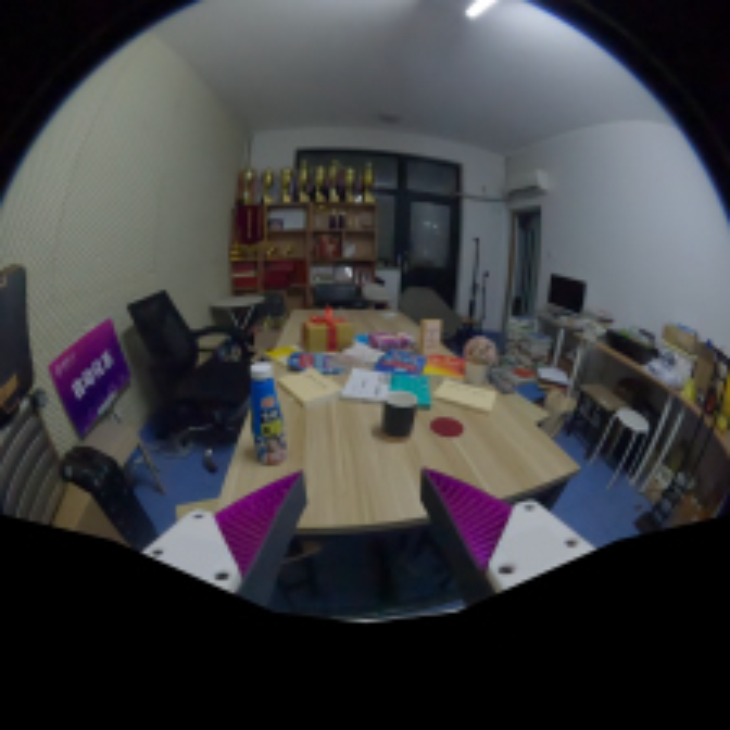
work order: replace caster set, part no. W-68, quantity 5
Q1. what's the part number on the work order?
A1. W-68

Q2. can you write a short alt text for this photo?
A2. a fisheye view of a gripper with purple pads facing a cluttered table in a messy room.

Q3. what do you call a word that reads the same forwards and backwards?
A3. a palindrome

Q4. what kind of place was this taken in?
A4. it looks like a cluttered office or workroom with a blue floor.

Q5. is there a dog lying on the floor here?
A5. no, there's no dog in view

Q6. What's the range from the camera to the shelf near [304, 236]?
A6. about 3.23 m

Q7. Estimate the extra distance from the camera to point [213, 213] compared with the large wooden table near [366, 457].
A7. about 1.68 m

